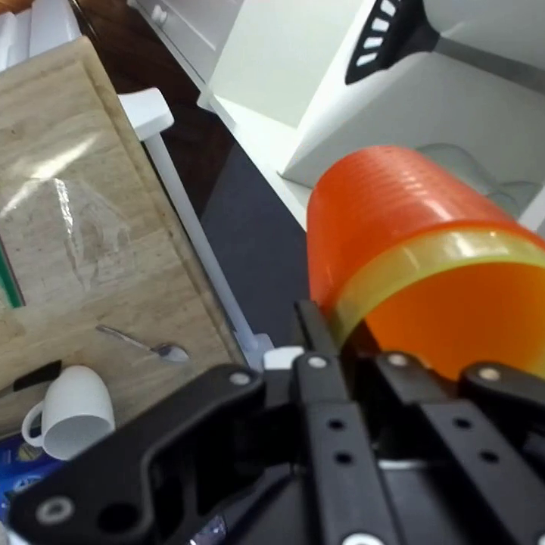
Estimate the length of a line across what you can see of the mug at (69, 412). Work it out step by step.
Real size ~ 10.2 cm
Edges: (41, 431), (107, 388)
Size in the image = sqrt((107 - 41)**2 + (431 - 388)**2) = 79 px
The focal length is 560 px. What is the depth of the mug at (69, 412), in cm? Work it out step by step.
Distance = focal length * real size / size in the image = 560 * 10.2 / 79 = 72.3 cm
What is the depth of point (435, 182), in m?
0.178
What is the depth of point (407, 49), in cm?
45.1
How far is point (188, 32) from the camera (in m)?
0.867
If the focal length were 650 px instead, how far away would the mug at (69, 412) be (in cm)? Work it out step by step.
Distance = focal length * real size / size in the image = 650 * 10.2 / 79 = 83.9 cm
